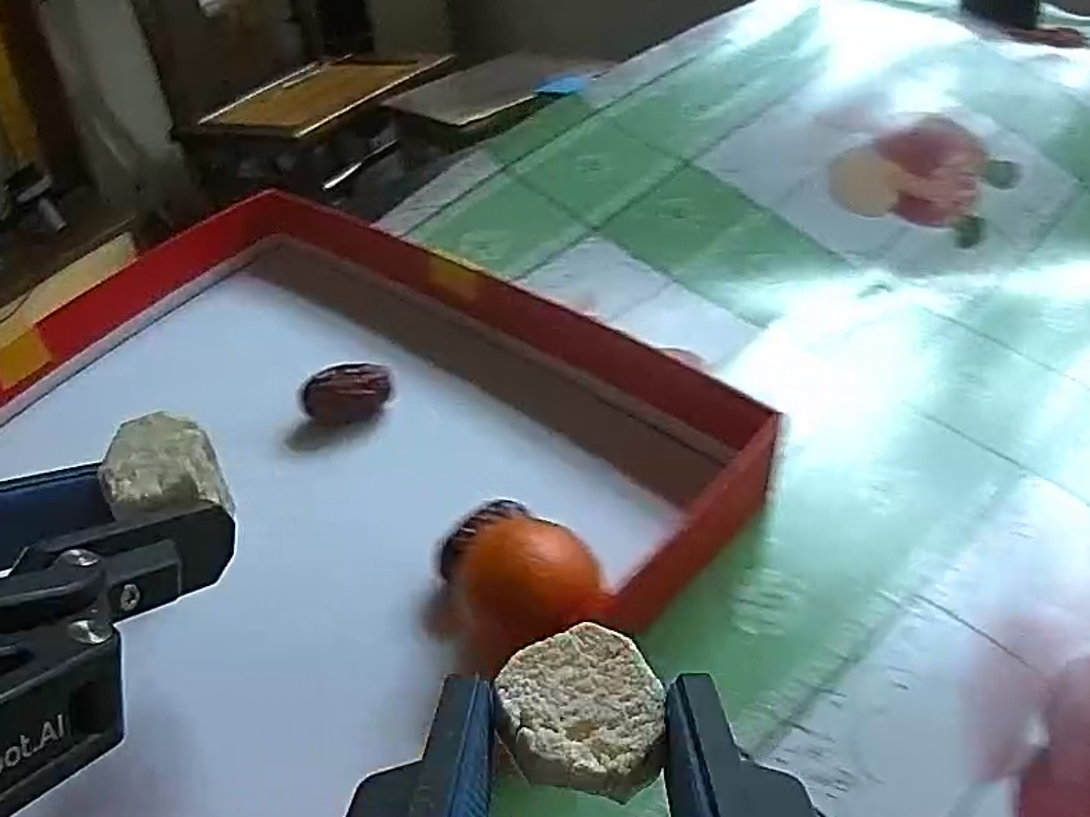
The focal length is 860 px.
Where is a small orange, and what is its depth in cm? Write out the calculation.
Position in the image: (527, 581)
Opposite edges: (461, 612), (585, 544)
Apparent size = √((585 − 461)² + (612 − 544)²) = 141 px
Real size ≈ 3.3 cm
Distance from the camera = focal length × real size ÷ apparent size = 860 × 3.3 ÷ 141 = 20.1 cm
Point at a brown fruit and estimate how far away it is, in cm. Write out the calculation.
Position in the image: (343, 394)
Opposite edges: (300, 393), (392, 393)
Apparent size = 392 − 300 = 92 px
Real size ≈ 3.0 cm
Distance from the camera = focal length × real size ÷ apparent size = 860 × 3.0 ÷ 92 = 28.0 cm
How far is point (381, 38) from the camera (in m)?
1.69
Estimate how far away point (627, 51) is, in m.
1.64
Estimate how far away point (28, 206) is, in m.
1.51
